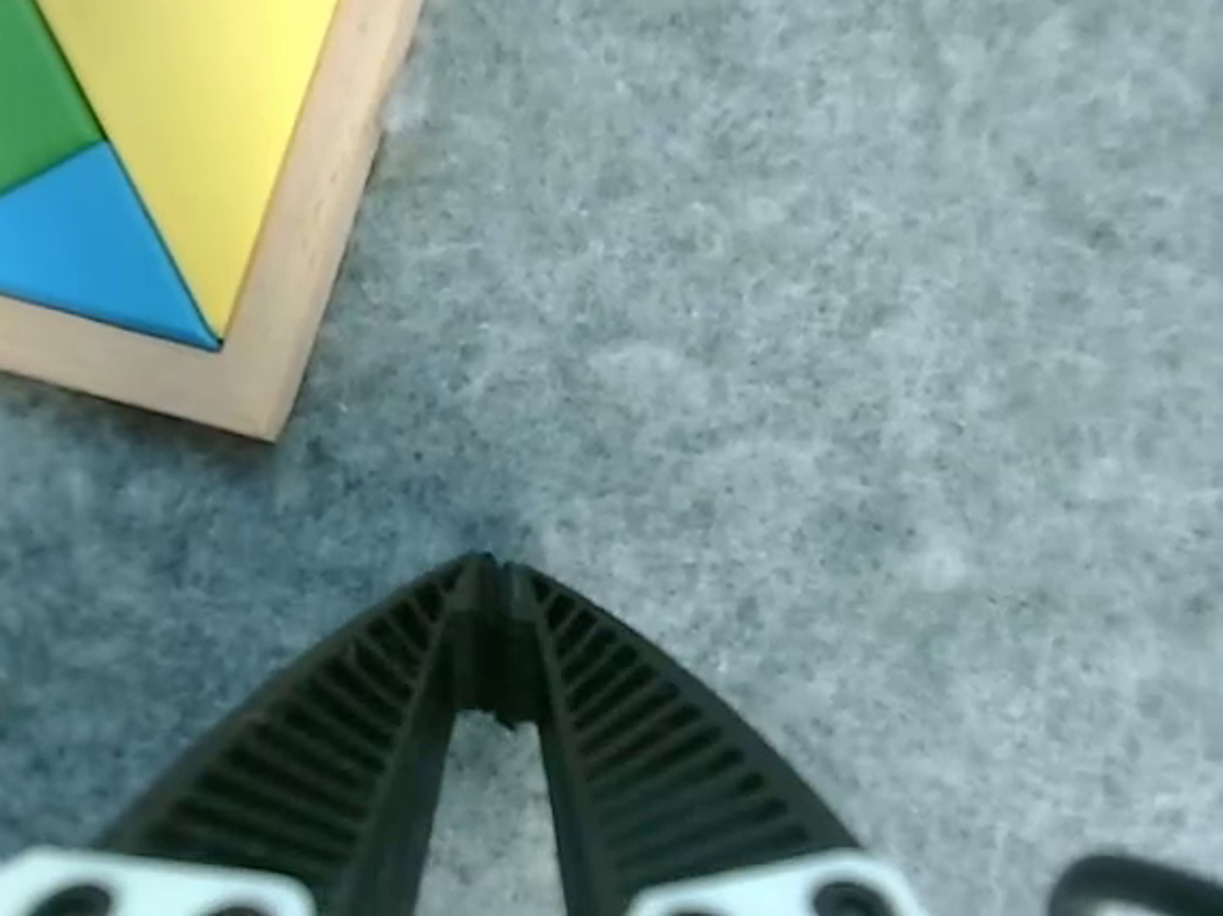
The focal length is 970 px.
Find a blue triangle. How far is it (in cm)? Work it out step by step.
Location: (69, 239)
Endpoints: (53, 306), (97, 144)
Size in the image = √((97 − 53)² + (306 − 144)²) = 168 px
Physical size ≈ 2.3 cm
Depth = focal length × physical size / size in the image = 970 × 2.3 / 168 = 13.3 cm
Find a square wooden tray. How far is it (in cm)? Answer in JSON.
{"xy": [241, 388], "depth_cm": 12.8}
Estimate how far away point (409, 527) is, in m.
0.132
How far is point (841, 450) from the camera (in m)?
0.136
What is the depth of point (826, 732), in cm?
12.9
